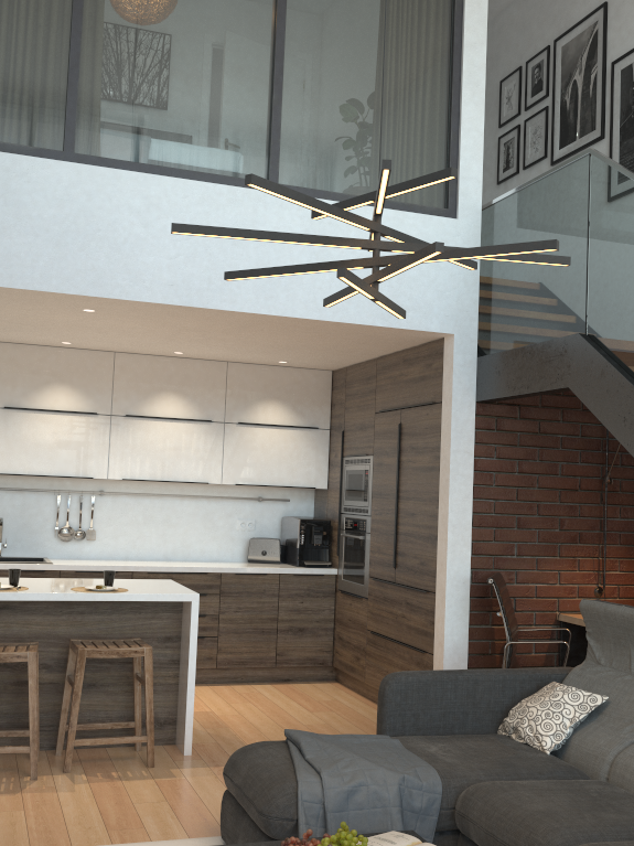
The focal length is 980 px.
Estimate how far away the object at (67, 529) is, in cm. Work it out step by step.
Endpoints: (68, 494), (68, 541)
Actual size ≈ 35.4 cm
Size in the image = 541 - 494 = 47 px
Depth = focal length × actual size / size in the image = 980 × 35.4 / 47 = 738.1 cm
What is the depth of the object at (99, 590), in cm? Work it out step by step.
Endpoints: (71, 589), (127, 590)
Actual size ≈ 29.9 cm
Size in the image = √((127 - 71)² + (590 - 589)²) = 56 px
Depth = focal length × actual size / size in the image = 980 × 29.9 / 56 = 523.2 cm
